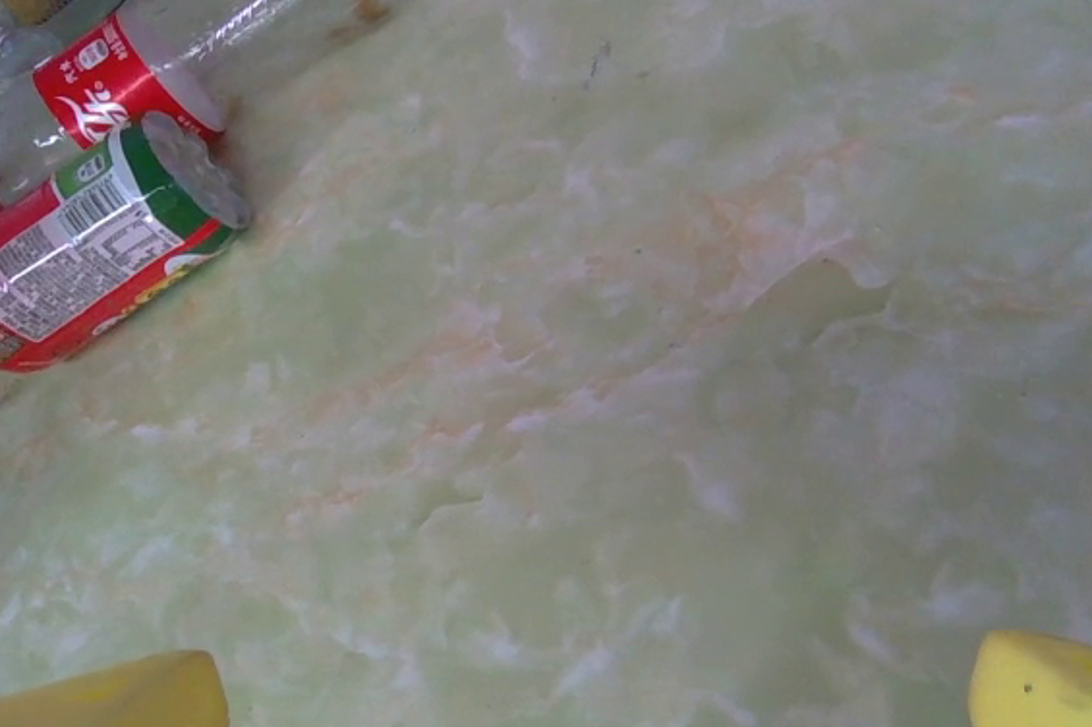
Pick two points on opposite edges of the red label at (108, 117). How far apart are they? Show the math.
Physical span ≈ 4.4 cm
Endpoints: (79, 143), (155, 77)
Span in pixels = sqrt((155 - 79)^2 + (143 - 77)^2) = 101 px
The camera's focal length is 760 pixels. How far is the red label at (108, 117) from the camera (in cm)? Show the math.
Distance = focal length * physical span / span in pixels = 760 * 4.4 / 101 = 33.1 cm
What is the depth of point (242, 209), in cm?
33.6
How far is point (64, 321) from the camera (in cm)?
31.4
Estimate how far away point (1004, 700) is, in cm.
8.3
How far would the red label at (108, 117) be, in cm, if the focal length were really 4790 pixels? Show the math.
Distance = focal length * physical span / span in pixels = 4790 * 4.4 / 101 = 208.7 cm
